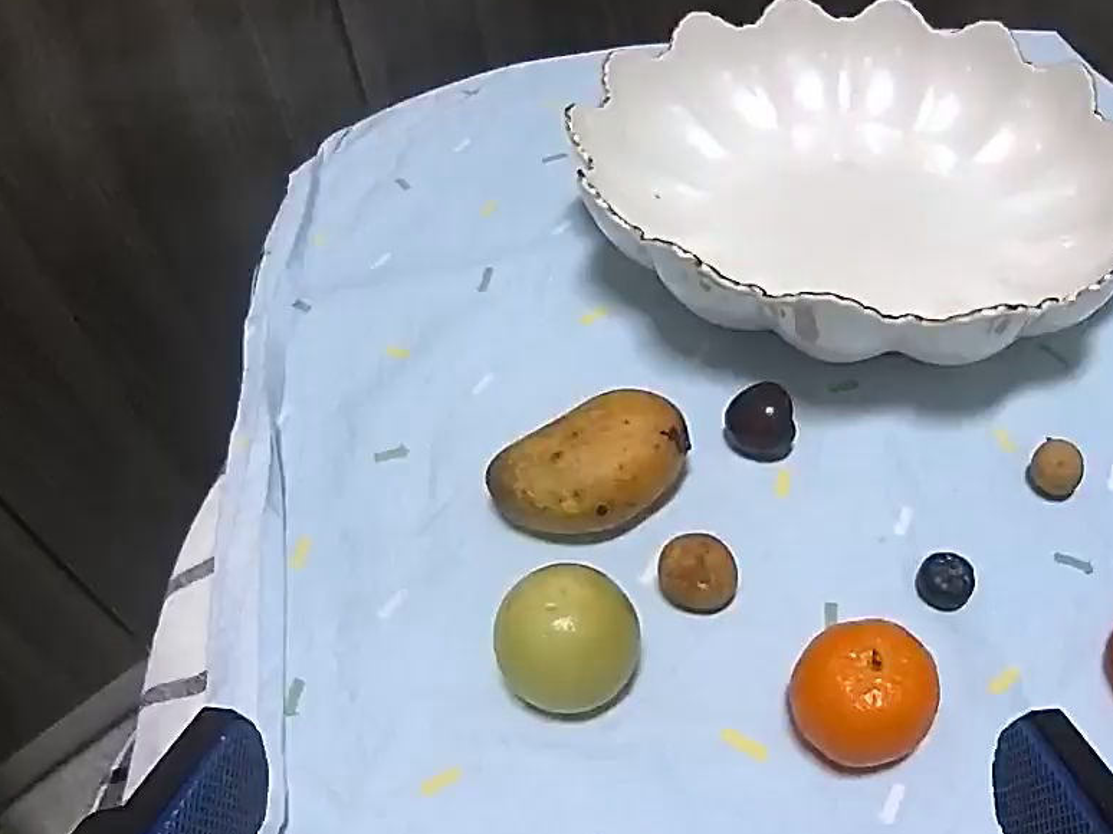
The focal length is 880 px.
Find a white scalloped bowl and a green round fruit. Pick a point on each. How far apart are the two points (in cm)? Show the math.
White scalloped bowl: pixel (867, 184), depth ≈ 44.7 cm
Green round fruit: pixel (564, 626), depth ≈ 26.4 cm
Difference across the image ≈ 24.8 cm
Depth difference = 44.7 - 26.4 = 18.3 cm
Total distance = √(difference across the image² + depth difference²) = √(24.8² + 18.3²) = 30.8 cm
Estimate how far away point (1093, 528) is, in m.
0.307
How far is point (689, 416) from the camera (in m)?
0.363
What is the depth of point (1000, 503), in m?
0.321
